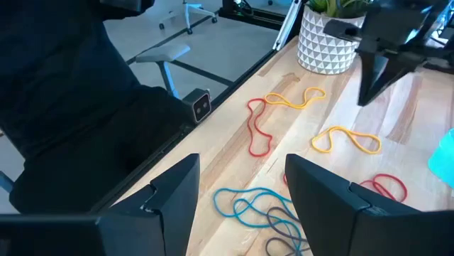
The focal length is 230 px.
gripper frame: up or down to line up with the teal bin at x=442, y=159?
down
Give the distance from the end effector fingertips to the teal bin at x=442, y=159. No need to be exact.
roughly 14 in
